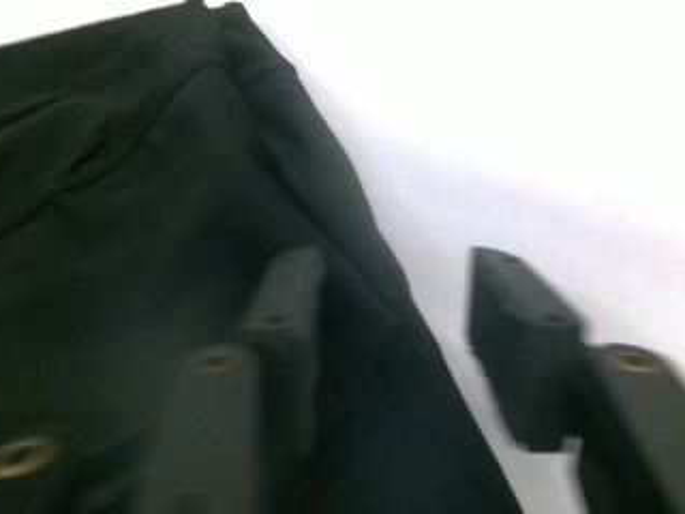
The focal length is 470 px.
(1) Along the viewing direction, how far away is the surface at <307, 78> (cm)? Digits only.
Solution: 19.0
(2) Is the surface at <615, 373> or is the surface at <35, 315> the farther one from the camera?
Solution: surface at <35, 315>
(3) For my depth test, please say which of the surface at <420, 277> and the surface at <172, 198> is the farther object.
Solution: surface at <172, 198>
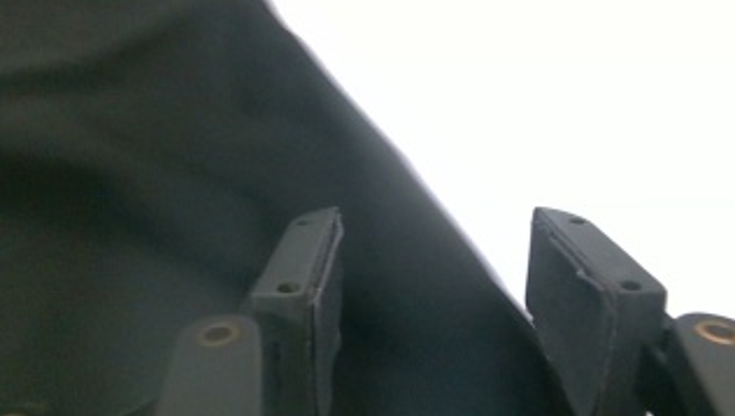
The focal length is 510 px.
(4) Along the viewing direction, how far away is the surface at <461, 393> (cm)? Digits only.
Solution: 11.3
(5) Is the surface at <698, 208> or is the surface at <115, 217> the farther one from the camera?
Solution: surface at <115, 217>
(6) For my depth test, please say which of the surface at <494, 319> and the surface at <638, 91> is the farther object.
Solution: surface at <638, 91>
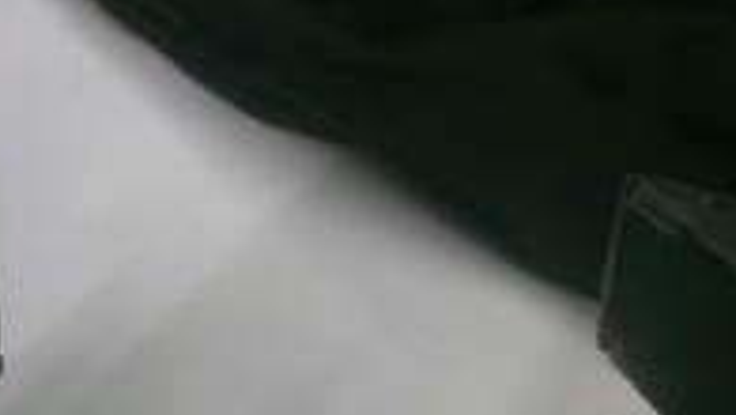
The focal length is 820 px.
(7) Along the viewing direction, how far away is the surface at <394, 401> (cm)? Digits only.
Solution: 14.0
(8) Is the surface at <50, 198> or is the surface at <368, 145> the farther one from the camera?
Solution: surface at <368, 145>
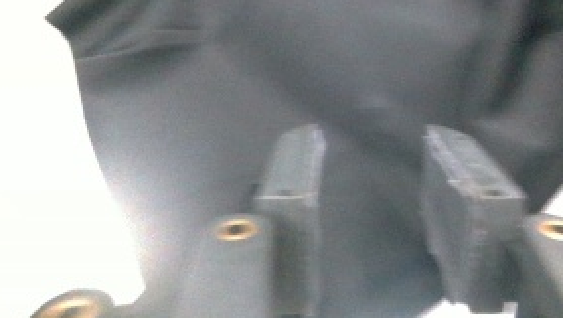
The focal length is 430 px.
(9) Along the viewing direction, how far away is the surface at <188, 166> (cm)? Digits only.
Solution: 14.5
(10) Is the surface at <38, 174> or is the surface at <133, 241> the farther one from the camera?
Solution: surface at <38, 174>
